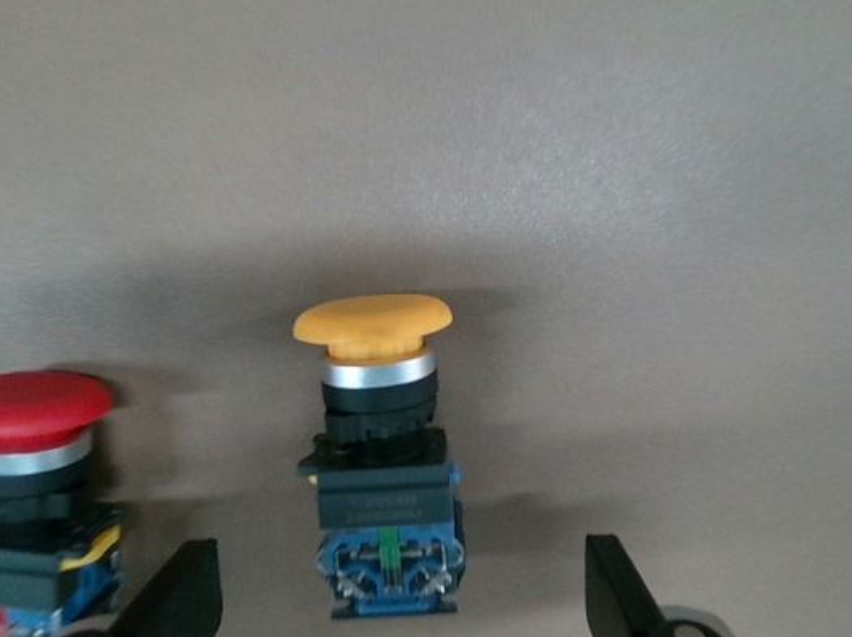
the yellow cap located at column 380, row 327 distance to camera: 0.150 m
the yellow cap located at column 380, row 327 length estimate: 0.037 m
